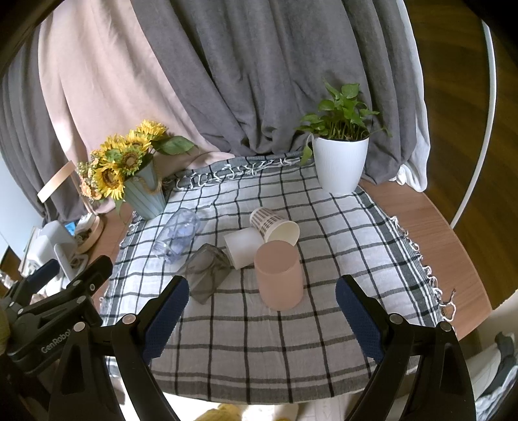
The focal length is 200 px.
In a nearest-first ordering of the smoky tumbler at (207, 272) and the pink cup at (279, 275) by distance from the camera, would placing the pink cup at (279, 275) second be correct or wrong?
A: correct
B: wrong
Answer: B
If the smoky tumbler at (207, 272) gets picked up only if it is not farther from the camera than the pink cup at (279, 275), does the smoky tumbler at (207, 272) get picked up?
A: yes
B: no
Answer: B
